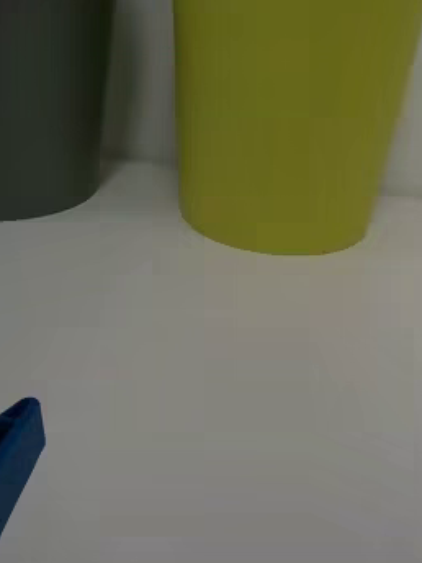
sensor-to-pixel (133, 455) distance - 29.0 centimetres
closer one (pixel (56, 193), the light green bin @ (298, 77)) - The light green bin @ (298, 77)
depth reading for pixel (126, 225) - 50.6 centimetres
